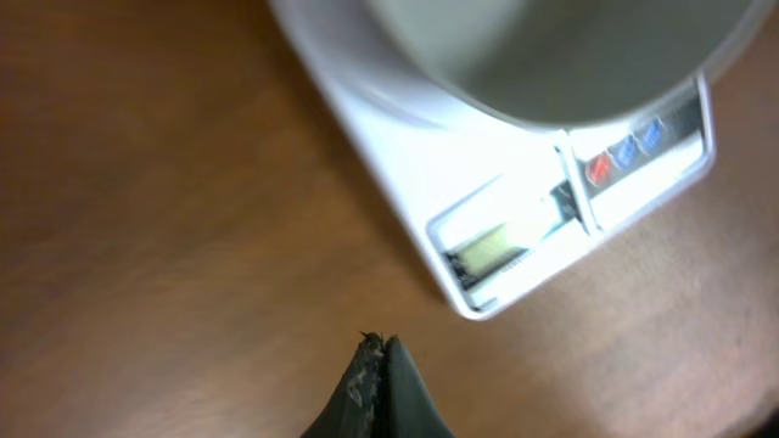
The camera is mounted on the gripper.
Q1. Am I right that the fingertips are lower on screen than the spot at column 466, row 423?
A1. No

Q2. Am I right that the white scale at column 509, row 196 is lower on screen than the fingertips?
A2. No

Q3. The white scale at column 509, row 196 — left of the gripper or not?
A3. No

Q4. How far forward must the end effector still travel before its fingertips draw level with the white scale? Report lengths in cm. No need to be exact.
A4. 9 cm

